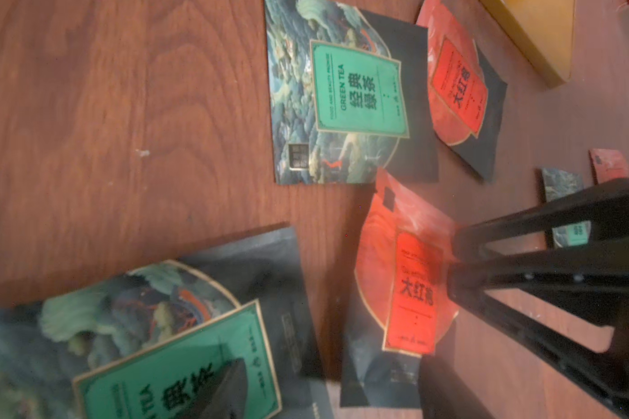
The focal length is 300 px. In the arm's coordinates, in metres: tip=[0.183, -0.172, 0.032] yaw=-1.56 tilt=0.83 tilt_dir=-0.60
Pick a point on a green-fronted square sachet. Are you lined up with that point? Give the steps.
Green-fronted square sachet: at (133, 396)
Where the gripper would land, going straight down: (302, 349)
Offset right in the picture ≈ -0.053 m
Offset up in the picture ≈ -0.003 m
Picture right, in the arm's axes = (cos(yaw), sin(yaw)) = (cos(-1.56), sin(-1.56)) = (0.011, -1.000)
Picture up, in the arm's axes = (-sin(yaw), cos(yaw)) = (1.000, 0.011)
Move = offset right × picture right + offset up × picture up = -0.053 × (0.011, -1.000) + (-0.003) × (1.000, 0.011) = (-0.004, 0.053) m
Target = tip + move = (0.183, -0.172) + (-0.004, 0.053) = (0.179, -0.119) m
Distance to move = √((-0.004)² + 0.053²) = 0.053 m
Lined up (within 0.02 m)? 0.053 ≥ 0.02, so no
